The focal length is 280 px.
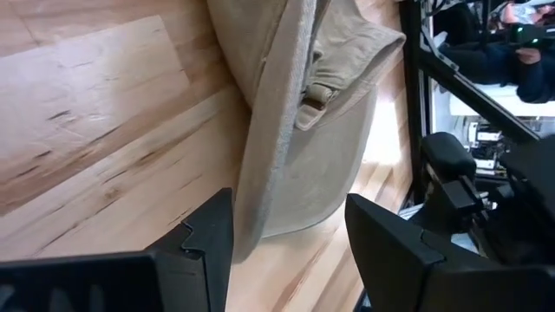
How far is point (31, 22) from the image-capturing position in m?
0.098

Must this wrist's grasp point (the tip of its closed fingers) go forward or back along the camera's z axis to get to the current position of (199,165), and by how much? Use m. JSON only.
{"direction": "forward", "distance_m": 0.050}

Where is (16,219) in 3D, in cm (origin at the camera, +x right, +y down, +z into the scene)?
(-9.4, 2.2, 10.0)

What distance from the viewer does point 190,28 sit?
14.6cm

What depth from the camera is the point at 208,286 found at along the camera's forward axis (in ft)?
0.234

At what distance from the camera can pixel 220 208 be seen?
0.086 meters

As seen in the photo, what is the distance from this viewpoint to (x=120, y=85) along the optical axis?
12.2 cm

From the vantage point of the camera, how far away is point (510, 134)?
363 millimetres

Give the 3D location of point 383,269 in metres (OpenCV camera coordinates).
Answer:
(0.031, 0.033, 0.083)

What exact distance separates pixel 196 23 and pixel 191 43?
0.46 inches

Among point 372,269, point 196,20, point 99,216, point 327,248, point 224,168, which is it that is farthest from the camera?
point 327,248

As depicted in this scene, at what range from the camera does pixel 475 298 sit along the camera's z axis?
2.05 inches

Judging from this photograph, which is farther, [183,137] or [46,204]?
[183,137]

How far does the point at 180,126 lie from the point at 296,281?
0.174 metres

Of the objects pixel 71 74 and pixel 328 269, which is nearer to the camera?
pixel 71 74

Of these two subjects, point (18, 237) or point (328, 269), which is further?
point (328, 269)

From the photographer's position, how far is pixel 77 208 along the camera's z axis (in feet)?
0.374

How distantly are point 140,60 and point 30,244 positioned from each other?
0.086 meters

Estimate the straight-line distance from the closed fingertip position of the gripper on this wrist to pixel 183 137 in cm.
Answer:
7.9

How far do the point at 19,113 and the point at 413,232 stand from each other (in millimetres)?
134

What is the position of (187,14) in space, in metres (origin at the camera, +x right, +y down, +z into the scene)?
(-0.048, -0.075, 0.145)

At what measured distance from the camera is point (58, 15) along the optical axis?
103mm

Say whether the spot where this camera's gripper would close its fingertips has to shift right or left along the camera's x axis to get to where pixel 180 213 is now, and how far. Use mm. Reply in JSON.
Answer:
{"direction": "left", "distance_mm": 64}

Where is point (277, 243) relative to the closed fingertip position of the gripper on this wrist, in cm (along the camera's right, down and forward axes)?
(-1.1, 4.9, 11.5)

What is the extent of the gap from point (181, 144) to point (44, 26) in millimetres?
71

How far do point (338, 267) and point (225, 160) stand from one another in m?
0.207

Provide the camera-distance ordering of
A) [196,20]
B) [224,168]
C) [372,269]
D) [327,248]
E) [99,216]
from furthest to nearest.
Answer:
[327,248]
[224,168]
[196,20]
[99,216]
[372,269]
